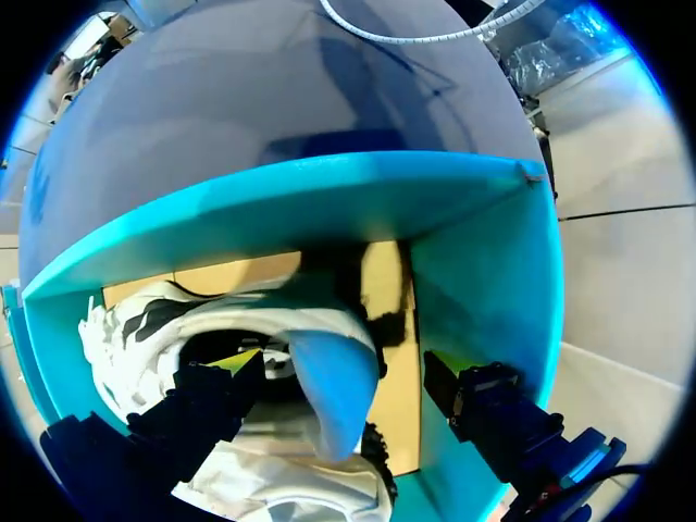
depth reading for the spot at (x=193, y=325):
8.6 cm
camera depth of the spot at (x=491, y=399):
5.4 cm
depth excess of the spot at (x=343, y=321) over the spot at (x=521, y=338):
3.4 cm
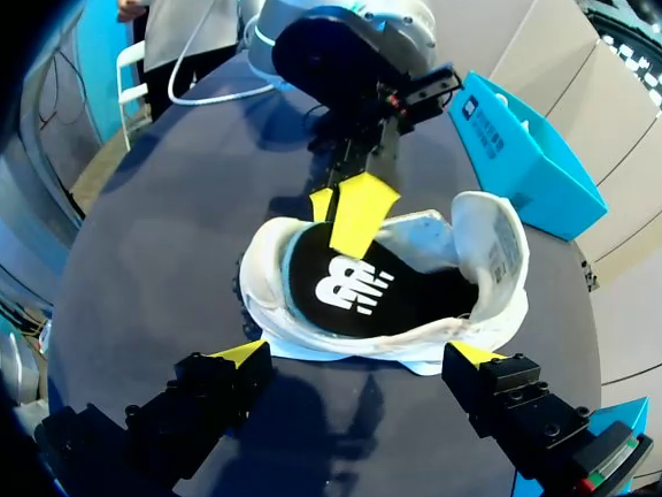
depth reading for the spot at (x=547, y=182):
25.5 cm
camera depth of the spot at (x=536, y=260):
30.9 cm
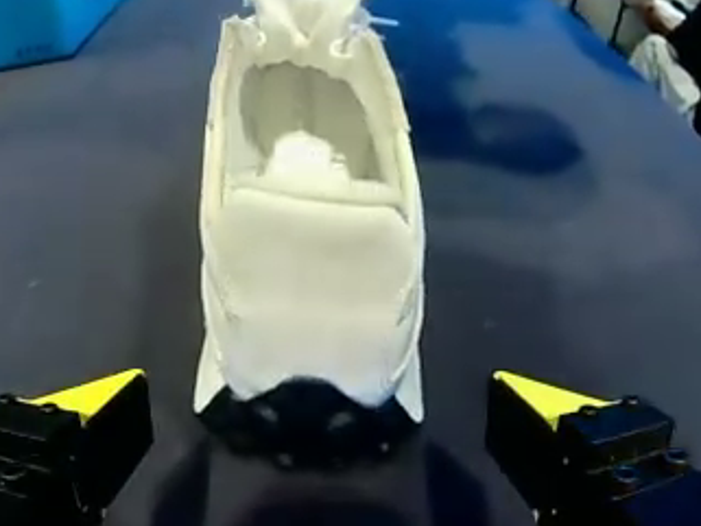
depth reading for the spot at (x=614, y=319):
22.1 cm
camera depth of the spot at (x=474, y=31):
45.5 cm
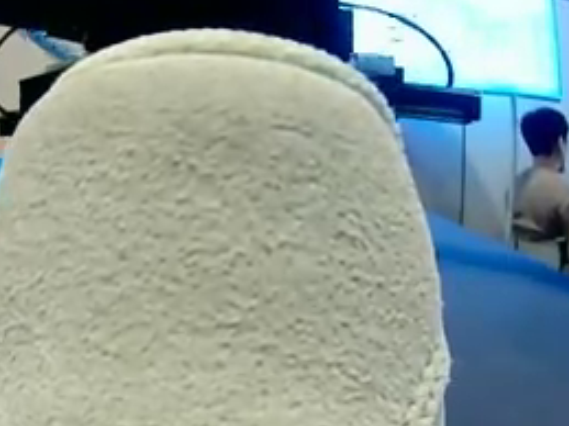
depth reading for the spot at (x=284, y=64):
5.2 cm
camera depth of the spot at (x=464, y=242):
63.8 cm
